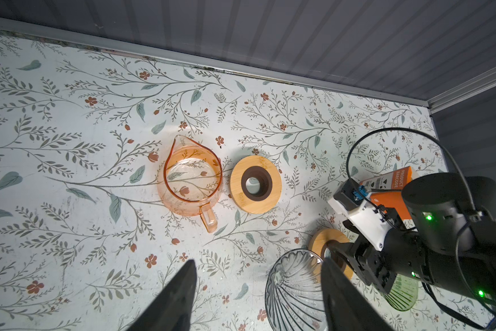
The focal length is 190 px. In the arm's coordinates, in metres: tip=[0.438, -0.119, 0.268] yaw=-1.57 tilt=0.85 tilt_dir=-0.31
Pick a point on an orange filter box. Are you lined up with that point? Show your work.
Orange filter box: pixel (393, 180)
Where the gripper would land, going straight down: (206, 243)
Offset right in the image ≈ 0.347 m
Offset up in the image ≈ 0.107 m
Image right, in the arm's axes = (cos(yaw), sin(yaw)) = (cos(-1.57), sin(-1.57)) = (0.001, -1.000)
Image up, in the arm's axes = (-sin(yaw), cos(yaw)) = (1.000, 0.001)
Move = offset right × image right + offset up × image up = 0.347 × (0.001, -1.000) + 0.107 × (1.000, 0.001) = (0.107, -0.347) m
Goal = tip + move = (0.438, -0.119) + (0.107, -0.347) = (0.545, -0.466) m
Length of the move = √(0.107² + (-0.347)²) = 0.363 m
Lined up (within 0.02 m)? 0.363 ≥ 0.02, so no
